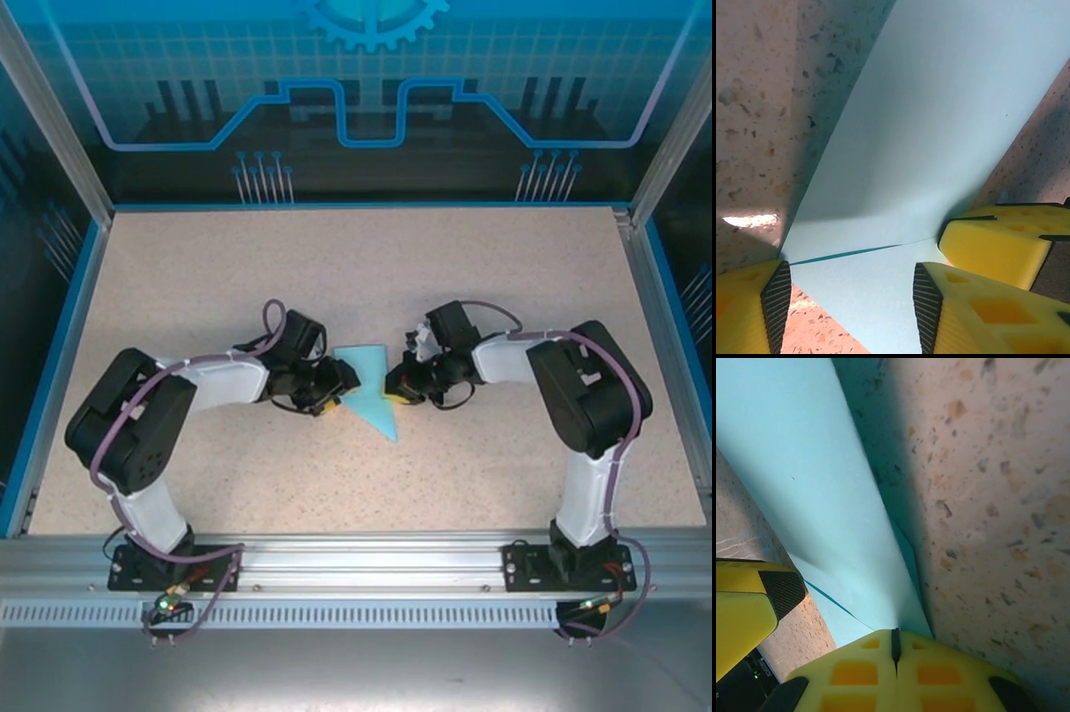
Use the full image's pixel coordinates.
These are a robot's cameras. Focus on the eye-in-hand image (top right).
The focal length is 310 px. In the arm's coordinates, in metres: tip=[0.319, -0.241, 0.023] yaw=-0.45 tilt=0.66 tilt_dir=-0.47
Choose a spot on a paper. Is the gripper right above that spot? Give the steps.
Paper: pixel (936, 114)
Spot straight below the gripper: (828, 252)
Error right in the image ~ 0.045 m
Error up in the image ~ 0.038 m
Image right, in the arm's axes = (cos(yaw), sin(yaw)) = (cos(-0.45), sin(-0.45)) = (0.900, -0.435)
Image up, in the arm's axes = (-sin(yaw), cos(yaw)) = (0.435, 0.900)
Move = error right * image right + error up * image up = 0.045 * (0.900, -0.435) + 0.038 * (0.435, 0.900) = (0.057, 0.015) m
Goal = tip + move = (0.319, -0.241) + (0.057, 0.015) = (0.376, -0.226) m
Length of the move = sqrt(0.057**2 + 0.015**2) = 0.059 m
Lined up (within 0.02 m)? 0.059 >= 0.02, so no
